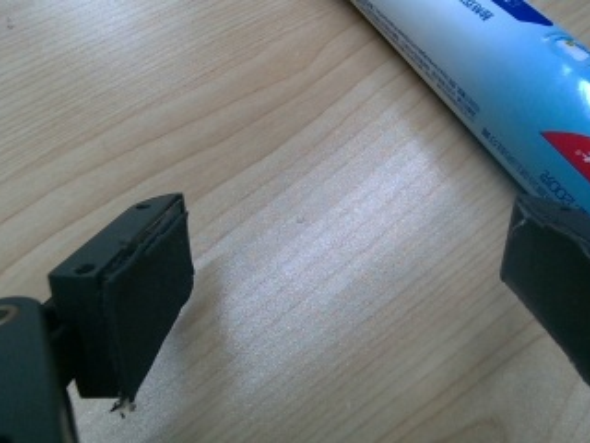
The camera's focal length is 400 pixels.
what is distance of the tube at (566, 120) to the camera 10.0 cm
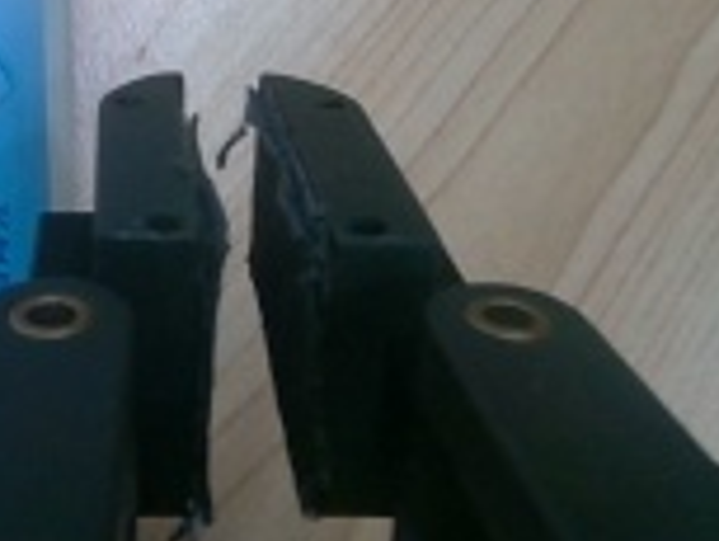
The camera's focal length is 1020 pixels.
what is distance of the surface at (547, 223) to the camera 15.4 cm
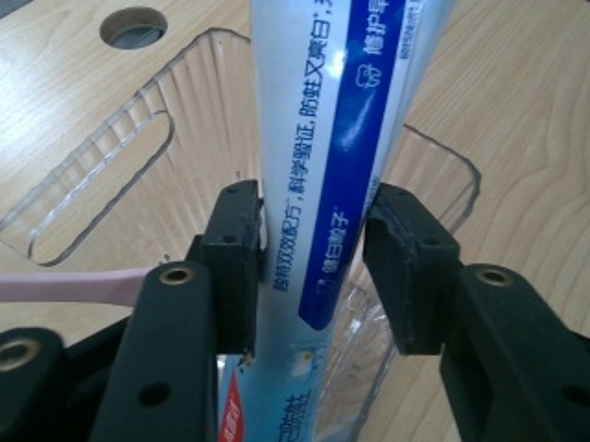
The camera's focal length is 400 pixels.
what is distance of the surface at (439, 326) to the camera 8.0 cm
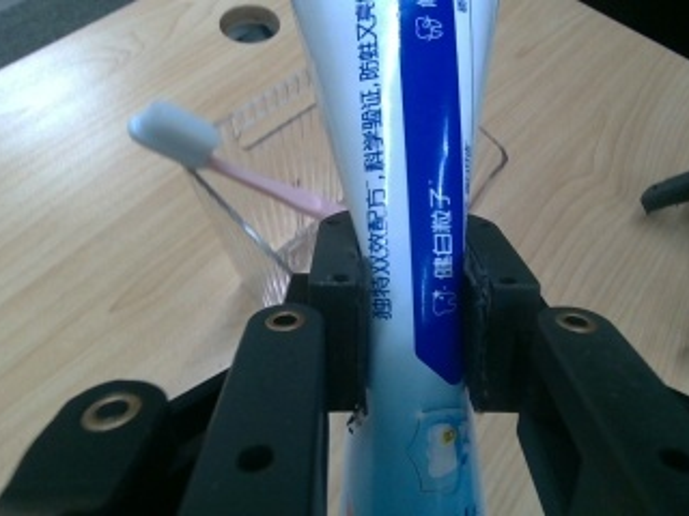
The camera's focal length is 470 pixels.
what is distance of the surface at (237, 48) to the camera 37.6 cm
